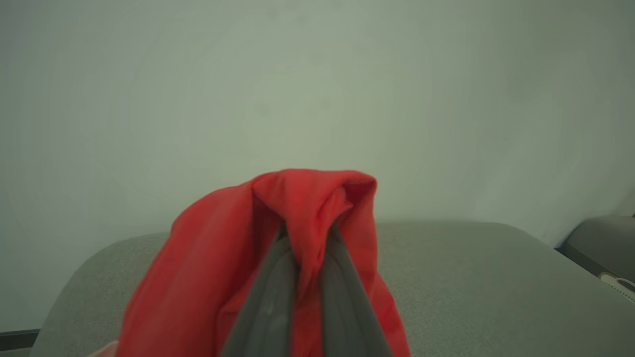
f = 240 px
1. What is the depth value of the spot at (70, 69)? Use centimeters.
about 24.5 cm
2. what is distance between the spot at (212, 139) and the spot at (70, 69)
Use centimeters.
about 16.0 cm
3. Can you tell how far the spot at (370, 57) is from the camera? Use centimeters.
about 33.1 cm
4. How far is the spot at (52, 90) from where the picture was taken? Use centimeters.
about 25.0 cm
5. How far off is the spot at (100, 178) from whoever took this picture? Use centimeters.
about 32.0 cm
